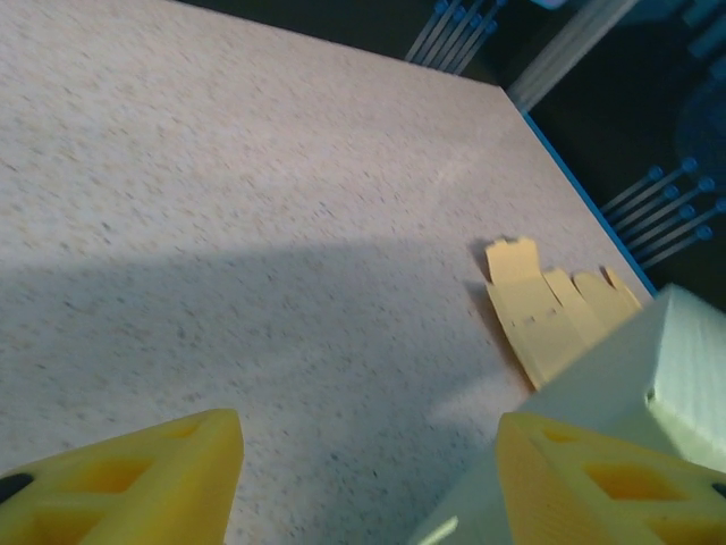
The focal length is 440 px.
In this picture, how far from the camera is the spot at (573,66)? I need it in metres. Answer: 0.736 metres
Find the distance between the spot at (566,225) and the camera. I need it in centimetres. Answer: 61.6 centimetres
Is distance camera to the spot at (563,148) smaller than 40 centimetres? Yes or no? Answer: No
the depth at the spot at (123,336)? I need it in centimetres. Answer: 24.4 centimetres
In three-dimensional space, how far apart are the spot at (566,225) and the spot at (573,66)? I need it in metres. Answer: 0.313 metres
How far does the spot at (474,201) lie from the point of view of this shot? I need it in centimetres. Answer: 52.0 centimetres
